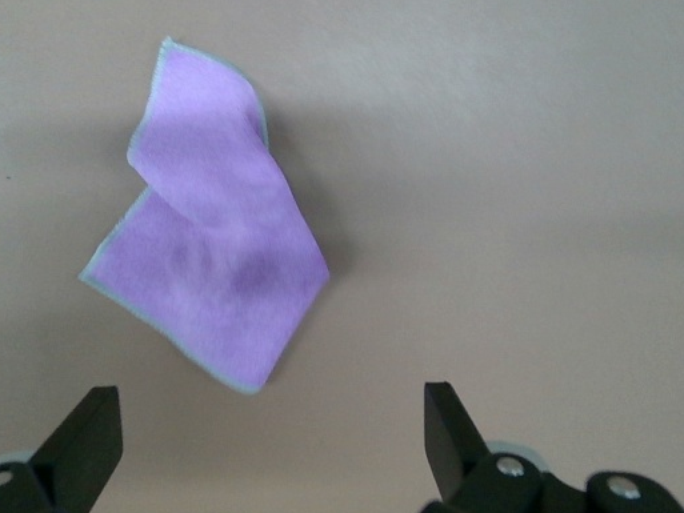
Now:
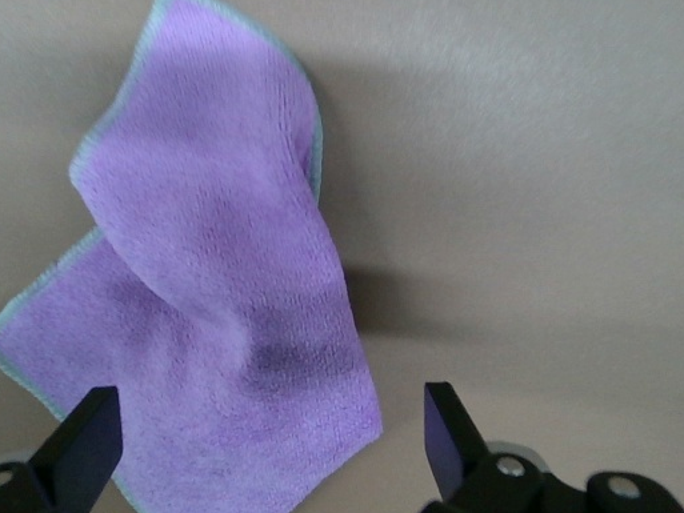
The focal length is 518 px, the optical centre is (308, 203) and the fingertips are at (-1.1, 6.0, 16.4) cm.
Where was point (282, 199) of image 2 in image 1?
[246, 147]
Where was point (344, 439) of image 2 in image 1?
[306, 277]
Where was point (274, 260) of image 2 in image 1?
[248, 180]
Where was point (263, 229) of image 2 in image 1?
[239, 166]
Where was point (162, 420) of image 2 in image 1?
[201, 292]
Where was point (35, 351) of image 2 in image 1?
[118, 274]
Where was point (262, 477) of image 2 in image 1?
[265, 313]
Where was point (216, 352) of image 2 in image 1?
[226, 241]
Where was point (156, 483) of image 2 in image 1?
[204, 334]
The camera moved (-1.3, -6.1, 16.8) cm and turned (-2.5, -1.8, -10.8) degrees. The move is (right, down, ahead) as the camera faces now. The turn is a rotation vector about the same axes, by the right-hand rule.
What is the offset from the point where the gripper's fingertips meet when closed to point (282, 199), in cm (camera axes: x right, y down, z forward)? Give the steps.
In image 1: (246, 147)
Lens distortion: small
With the camera's turn undone = (246, 147) rotated by (2.5, 1.8, 10.8) degrees = (276, 115)
Disparity in y = 115 − 199 = -84 px
Pixels from centre = 115 − 203 = -88 px
Depth = (focal length × move down − pixels from centre × move ahead) / disparity = (518 × (-6.1) − (-88) × 16.8) / (-84) = (-3159.8 − (-1478.4)) / (-84) = -1681.4 / (-84) = 20.0 cm
Right of the camera = (x − centre x) × depth / focal length = (282 − 308) × 20.0 / 518 = -1.0 cm
Down from the camera = (y − centre y) × depth / focal length = (199 − 203) × 20.0 / 518 = -0.2 cm
Offset = (right, down, depth) − fingertips = (-1.0, -0.2, 20.0) − (-1.1, 6.0, 16.4) = (0.1, -6.2, 3.6) cm
Between the fingers? no
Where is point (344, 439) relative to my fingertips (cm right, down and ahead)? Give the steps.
In image 1: (306, 277)
Lens distortion: small
With the camera's turn undone = (306, 277) rotated by (2.5, 1.8, 10.8) degrees = (311, 254)
Disparity in y = 254 − 439 = -185 px
Pixels from centre = 254 − 203 = 51 px
Depth = (focal length × move down − pixels from centre × move ahead) / disparity = (518 × (-6.1) − 51 × 16.8) / (-185) = (-3159.8 − 856.8) / (-185) = -4016.6 / (-185) = 21.7 cm
Right of the camera = (x − centre x) × depth / focal length = (344 − 308) × 21.7 / 518 = 1.5 cm
Down from the camera = (y − centre y) × depth / focal length = (439 − 203) × 21.7 / 518 = 9.9 cm
Offset = (right, down, depth) − fingertips = (1.5, 9.9, 21.7) − (-1.1, 6.0, 16.4) = (2.6, 3.9, 5.3) cm
Between the fingers? no
